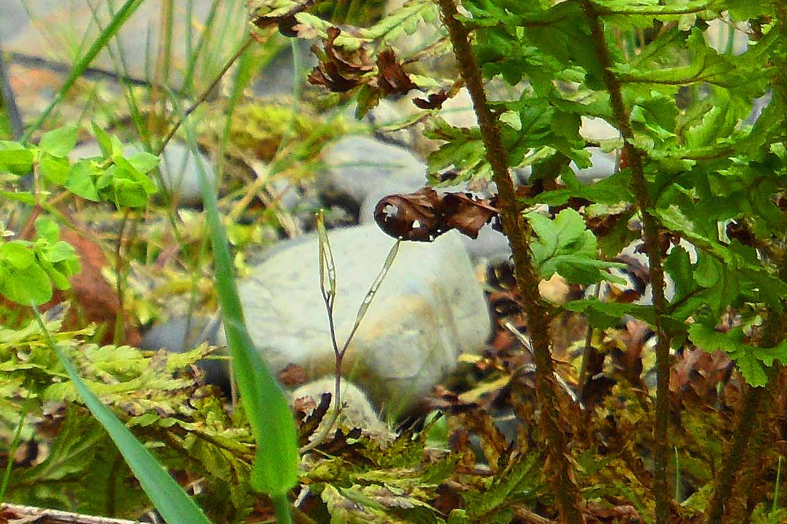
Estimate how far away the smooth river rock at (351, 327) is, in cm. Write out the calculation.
Edges: (243, 315), (491, 315)
Actual size ≈ 5.9 cm
Size in pixels = 491 - 243 = 248 px
Focal length ≈ 14820 px
Distance = focal length · actual size / size in pixels = 14820 · 5.9 / 248 = 352.6 cm
